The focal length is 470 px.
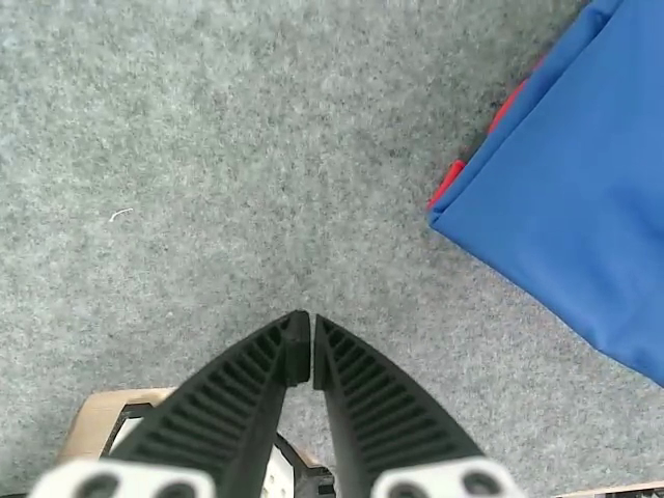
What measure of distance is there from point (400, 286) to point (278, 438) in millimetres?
111

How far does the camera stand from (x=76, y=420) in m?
0.252

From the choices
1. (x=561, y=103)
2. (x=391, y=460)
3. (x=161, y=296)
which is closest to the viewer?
(x=391, y=460)

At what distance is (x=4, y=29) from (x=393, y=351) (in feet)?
0.784

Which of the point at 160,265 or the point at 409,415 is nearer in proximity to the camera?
the point at 409,415

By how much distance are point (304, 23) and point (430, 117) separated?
0.073 metres

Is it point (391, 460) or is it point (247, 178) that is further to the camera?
point (247, 178)

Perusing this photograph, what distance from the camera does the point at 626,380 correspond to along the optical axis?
27.4cm

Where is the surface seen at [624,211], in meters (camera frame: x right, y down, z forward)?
(0.127, -0.017, 0.212)

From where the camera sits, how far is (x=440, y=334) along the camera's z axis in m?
0.255

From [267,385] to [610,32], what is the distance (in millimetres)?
205

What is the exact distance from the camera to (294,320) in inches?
5.20

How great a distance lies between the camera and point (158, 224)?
23.0 centimetres

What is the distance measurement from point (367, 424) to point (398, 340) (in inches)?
6.46

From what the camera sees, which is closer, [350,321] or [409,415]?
[409,415]

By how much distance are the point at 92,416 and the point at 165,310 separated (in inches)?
2.90

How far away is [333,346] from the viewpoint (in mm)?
124

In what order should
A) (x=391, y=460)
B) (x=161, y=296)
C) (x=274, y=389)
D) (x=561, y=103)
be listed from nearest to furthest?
(x=391, y=460) → (x=274, y=389) → (x=561, y=103) → (x=161, y=296)

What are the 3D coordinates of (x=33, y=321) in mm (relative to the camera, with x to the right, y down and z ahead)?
(-156, 36, 237)

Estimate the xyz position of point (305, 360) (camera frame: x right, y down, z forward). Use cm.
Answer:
(-1.0, 3.0, 12.5)

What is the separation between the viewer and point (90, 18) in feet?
0.675

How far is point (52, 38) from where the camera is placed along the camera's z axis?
0.678 ft

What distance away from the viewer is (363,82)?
221 millimetres
